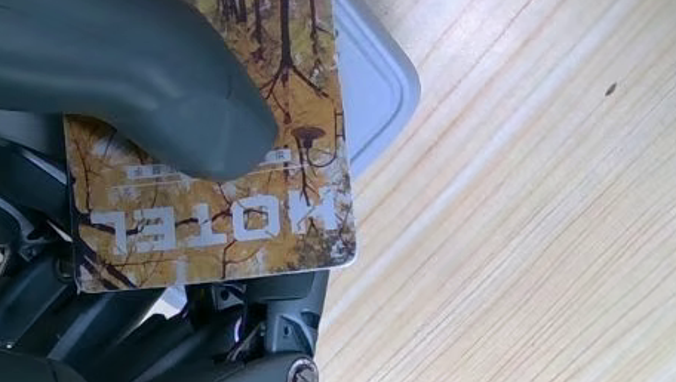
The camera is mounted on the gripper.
Looking through the camera, point (601, 27) is about 21.4 cm away.
Point (452, 222) appears at a camera distance of 21.8 cm.
From the viewpoint of this photo, point (558, 111) is 21.8 cm away.
From the lens, point (561, 295) is about 24.1 cm away.
